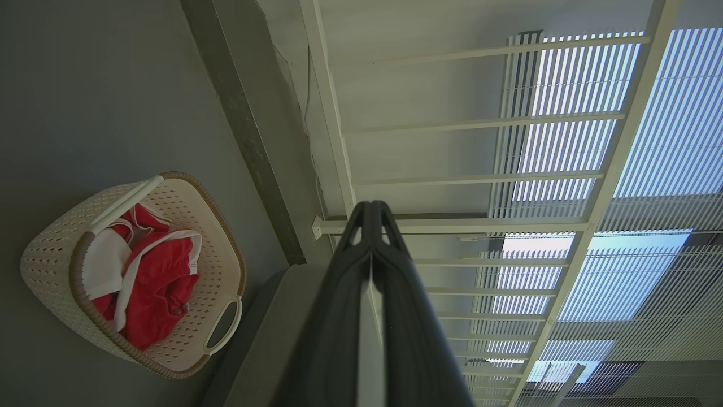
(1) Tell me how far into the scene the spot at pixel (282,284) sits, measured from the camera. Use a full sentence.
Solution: The spot at pixel (282,284) has a depth from the camera of 30 inches.
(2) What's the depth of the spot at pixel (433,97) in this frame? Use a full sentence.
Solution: From the viewpoint of this photo, the spot at pixel (433,97) is 39 inches away.
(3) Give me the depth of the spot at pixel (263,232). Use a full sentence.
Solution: The distance between the camera and the spot at pixel (263,232) comes out to 35 inches.
